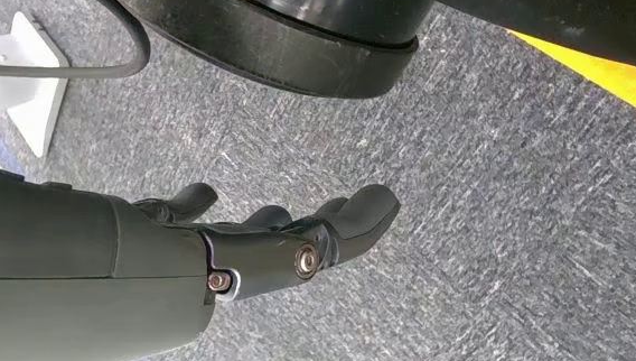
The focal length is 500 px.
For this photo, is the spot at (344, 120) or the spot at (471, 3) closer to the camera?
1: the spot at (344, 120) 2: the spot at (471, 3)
2

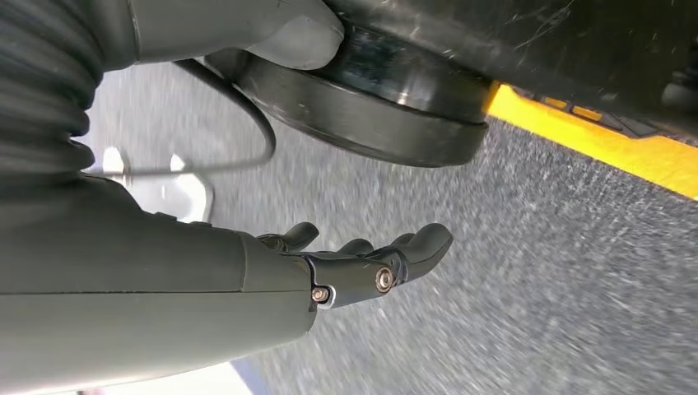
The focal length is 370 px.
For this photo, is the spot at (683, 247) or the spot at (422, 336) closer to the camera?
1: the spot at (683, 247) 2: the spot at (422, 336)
1

